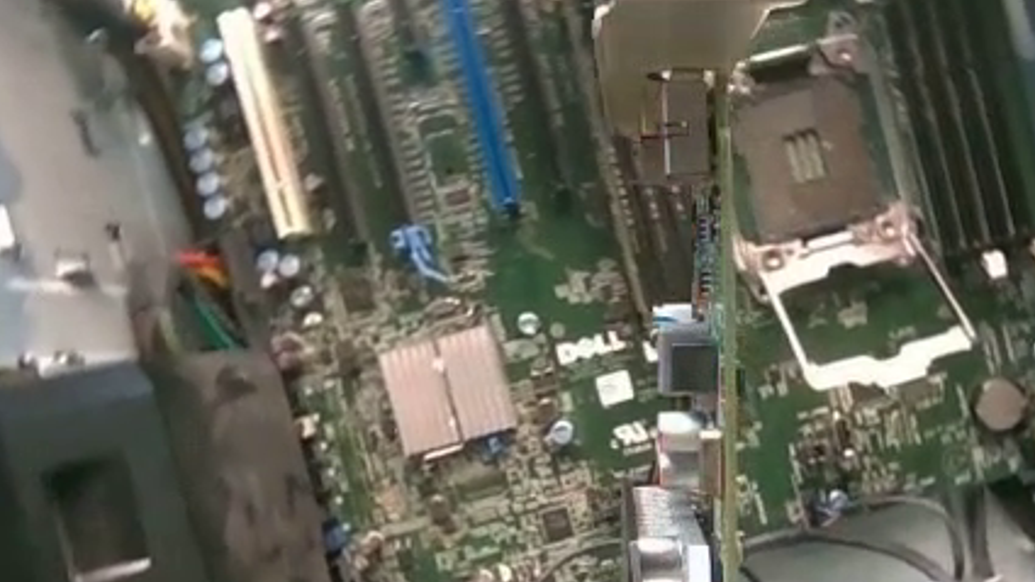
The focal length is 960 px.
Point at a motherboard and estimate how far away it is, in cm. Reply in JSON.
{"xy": [468, 259], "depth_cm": 37.3}
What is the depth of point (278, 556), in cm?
30.9
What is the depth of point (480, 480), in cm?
37.7
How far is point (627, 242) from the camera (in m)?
0.371
